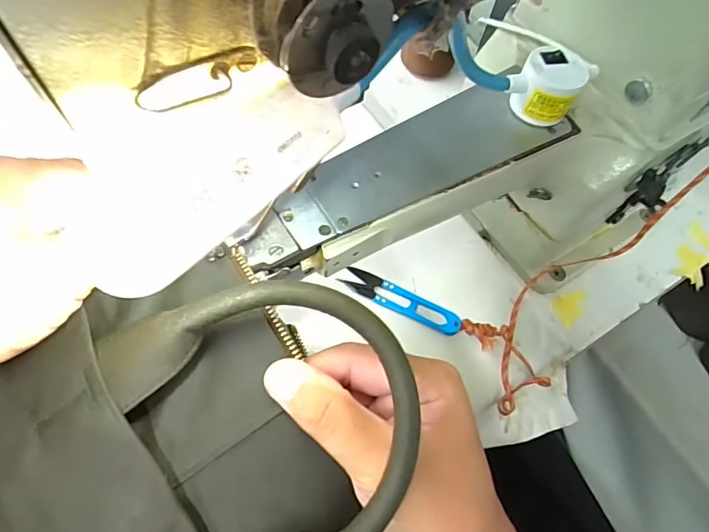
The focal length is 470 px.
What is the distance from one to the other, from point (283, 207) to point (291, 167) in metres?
0.12

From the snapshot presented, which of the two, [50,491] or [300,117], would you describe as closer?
[300,117]

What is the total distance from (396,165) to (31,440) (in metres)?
0.22

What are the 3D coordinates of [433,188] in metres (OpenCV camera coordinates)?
(0.044, -0.044, 0.265)

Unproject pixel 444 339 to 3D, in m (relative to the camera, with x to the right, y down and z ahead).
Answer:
(0.070, 0.057, 0.362)

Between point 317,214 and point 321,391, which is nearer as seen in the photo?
point 321,391

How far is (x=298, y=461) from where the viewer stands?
201 millimetres

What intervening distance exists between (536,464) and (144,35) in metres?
0.48

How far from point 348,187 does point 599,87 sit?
0.17m

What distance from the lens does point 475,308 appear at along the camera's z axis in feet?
1.22

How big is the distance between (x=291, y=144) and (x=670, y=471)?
2.245 ft

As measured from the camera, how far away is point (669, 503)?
24.33 inches

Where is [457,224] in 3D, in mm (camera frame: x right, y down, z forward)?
(89, -36, 407)

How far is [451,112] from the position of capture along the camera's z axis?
290mm

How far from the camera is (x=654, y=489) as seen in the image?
62.8 centimetres

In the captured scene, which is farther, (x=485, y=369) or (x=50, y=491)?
(x=485, y=369)

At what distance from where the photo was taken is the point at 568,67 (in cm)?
27.1

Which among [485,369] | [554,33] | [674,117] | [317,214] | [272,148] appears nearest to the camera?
[272,148]

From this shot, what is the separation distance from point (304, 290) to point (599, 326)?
0.31 metres

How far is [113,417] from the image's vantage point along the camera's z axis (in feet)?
0.63

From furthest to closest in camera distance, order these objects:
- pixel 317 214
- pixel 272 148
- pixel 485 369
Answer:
pixel 485 369 → pixel 317 214 → pixel 272 148

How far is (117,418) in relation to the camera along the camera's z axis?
191mm

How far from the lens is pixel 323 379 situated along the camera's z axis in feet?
0.64
